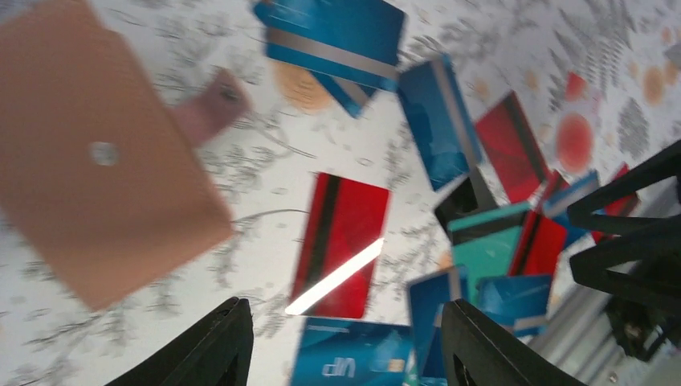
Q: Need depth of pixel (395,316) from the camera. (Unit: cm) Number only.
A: 23.6
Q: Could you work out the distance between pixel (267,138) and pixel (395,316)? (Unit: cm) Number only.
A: 14.4
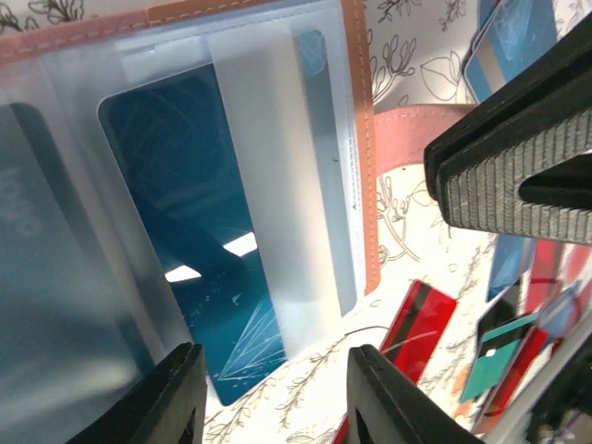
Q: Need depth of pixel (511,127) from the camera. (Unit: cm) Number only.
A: 8.3
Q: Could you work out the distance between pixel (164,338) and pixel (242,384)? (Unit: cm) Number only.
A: 4.1
